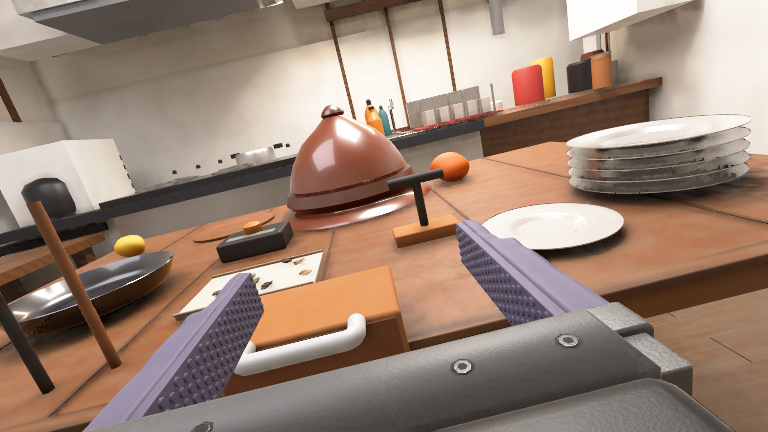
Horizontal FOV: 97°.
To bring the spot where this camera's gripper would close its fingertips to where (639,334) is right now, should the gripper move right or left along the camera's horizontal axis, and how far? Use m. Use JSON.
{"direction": "right", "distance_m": 0.071}

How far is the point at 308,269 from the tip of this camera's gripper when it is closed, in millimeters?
424

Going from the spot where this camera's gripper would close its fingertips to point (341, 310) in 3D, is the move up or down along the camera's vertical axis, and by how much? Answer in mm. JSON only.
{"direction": "down", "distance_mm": 63}

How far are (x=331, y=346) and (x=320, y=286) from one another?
0.127 meters

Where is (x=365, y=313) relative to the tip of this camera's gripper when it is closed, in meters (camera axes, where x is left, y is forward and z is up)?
(0.004, 0.129, -0.062)

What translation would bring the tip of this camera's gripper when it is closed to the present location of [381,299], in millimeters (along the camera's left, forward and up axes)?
(-11, 147, -53)

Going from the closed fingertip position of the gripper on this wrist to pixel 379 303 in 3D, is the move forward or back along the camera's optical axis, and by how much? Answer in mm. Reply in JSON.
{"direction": "forward", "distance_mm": 141}

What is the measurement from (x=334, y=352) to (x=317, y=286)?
0.130 metres

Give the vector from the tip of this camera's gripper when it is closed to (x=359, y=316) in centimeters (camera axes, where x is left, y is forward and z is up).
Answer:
(0.8, 11.4, -6.0)

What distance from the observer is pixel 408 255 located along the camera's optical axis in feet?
1.855

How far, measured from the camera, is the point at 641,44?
6.934 feet

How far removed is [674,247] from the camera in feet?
1.324

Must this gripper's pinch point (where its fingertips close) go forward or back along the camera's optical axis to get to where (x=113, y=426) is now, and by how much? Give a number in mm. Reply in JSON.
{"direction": "back", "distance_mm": 113}

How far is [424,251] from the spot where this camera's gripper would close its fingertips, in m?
0.393

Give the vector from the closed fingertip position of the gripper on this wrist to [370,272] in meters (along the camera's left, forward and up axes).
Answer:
(0.002, 0.214, -0.038)

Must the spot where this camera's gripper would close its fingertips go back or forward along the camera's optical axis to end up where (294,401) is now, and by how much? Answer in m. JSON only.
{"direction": "back", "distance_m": 0.118}

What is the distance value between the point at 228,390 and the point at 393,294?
0.571ft

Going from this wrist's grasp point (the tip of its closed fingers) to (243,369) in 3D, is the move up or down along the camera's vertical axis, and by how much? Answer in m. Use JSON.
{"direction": "down", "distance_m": 0.094}

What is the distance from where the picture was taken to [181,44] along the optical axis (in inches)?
105.47

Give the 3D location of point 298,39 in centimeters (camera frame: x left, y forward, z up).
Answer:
(68.7, 273.2, 141.9)
